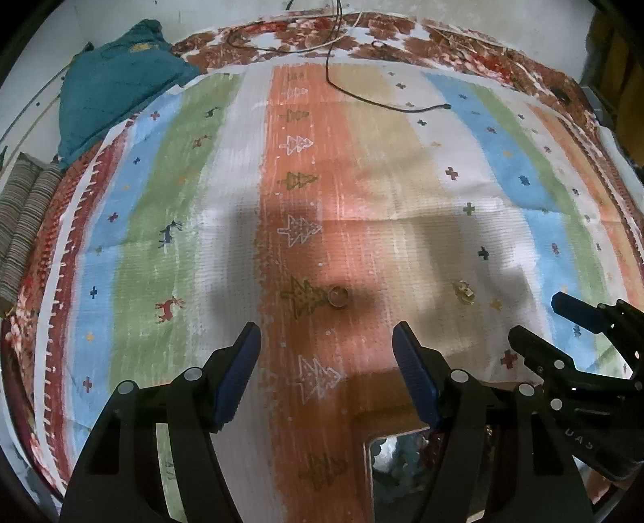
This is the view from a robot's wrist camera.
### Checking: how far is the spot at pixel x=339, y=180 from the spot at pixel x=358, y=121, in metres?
0.123

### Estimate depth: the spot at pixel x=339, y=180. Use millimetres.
262

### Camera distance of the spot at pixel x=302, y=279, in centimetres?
21.6

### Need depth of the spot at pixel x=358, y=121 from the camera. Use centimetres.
30.9

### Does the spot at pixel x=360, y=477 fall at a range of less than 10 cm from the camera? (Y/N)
N

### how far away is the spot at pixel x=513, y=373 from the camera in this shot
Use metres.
0.173

